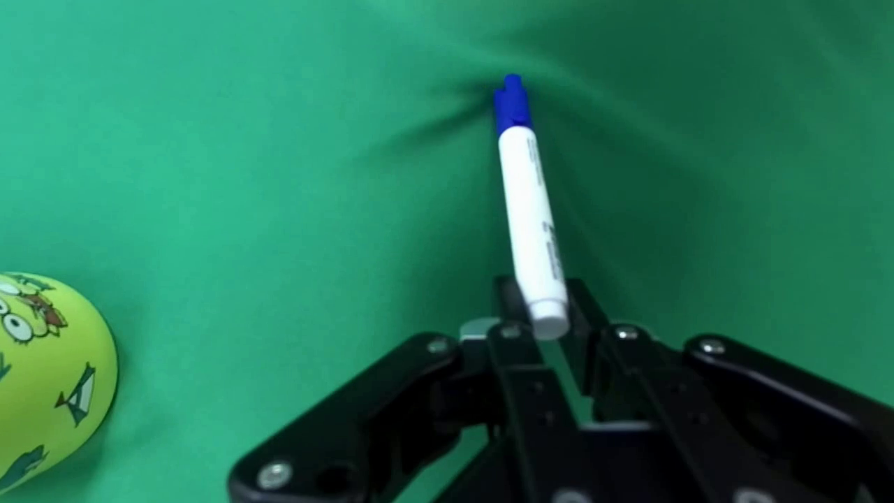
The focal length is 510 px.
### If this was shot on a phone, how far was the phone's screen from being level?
7°.

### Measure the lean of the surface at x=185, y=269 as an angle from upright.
90°.

